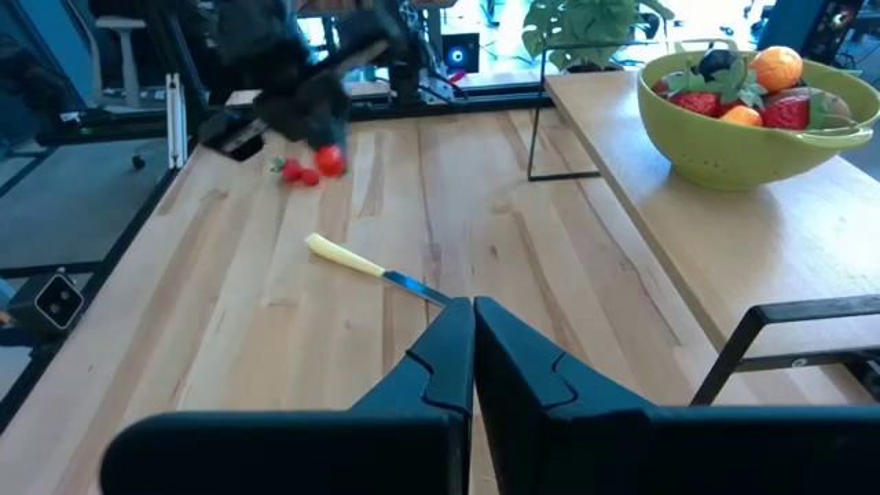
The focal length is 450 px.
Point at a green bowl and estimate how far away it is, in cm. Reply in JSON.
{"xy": [732, 157], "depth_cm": 28.6}
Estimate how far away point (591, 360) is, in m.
0.401
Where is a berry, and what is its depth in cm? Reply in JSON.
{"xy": [697, 102], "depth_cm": 29.8}
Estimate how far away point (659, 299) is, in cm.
45.2
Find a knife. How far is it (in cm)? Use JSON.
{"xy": [327, 249], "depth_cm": 51.3}
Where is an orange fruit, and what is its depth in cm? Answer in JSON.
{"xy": [777, 63], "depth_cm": 28.9}
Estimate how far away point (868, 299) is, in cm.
24.2
